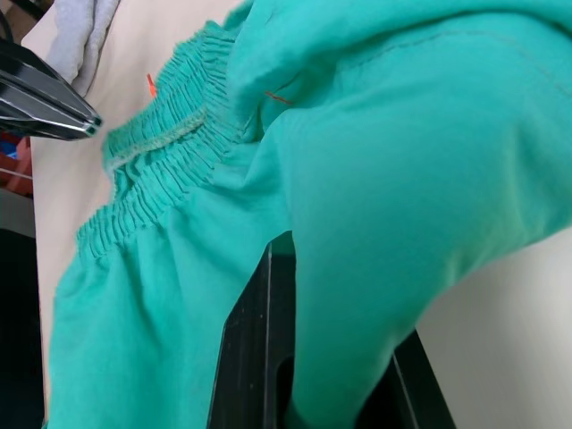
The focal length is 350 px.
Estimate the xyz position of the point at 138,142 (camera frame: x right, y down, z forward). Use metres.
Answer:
(-0.076, -0.036, 0.178)

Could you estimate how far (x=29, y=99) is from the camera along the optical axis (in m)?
0.136

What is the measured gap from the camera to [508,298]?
0.086m

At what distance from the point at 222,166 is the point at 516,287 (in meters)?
0.103

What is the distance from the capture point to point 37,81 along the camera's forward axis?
0.448 ft

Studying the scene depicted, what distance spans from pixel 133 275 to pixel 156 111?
0.089 m

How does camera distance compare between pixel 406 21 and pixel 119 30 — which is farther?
pixel 119 30

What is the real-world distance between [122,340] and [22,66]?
117 millimetres

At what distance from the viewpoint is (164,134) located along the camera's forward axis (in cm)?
16.9

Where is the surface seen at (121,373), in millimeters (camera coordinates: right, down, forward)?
(-56, 54, 117)

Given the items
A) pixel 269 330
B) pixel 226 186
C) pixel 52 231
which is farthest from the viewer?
pixel 52 231

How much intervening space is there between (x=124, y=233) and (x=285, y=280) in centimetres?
11.1

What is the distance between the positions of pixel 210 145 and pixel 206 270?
5.6 cm

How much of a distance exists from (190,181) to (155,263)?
3.5 centimetres

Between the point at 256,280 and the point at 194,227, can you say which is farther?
the point at 194,227

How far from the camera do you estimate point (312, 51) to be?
0.083 metres

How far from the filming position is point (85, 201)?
25.1 centimetres

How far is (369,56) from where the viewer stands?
3.03 inches

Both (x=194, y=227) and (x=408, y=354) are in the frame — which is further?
(x=194, y=227)

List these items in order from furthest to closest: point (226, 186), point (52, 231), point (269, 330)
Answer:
point (52, 231) > point (226, 186) > point (269, 330)

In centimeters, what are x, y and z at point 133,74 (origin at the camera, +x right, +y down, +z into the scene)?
(-13.2, -12.0, 29.7)

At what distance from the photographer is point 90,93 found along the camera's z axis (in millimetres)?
334

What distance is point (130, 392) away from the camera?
0.372 ft
